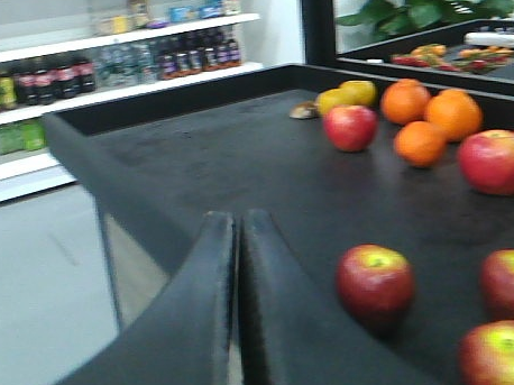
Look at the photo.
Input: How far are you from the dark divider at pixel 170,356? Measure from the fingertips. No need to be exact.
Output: 5 cm
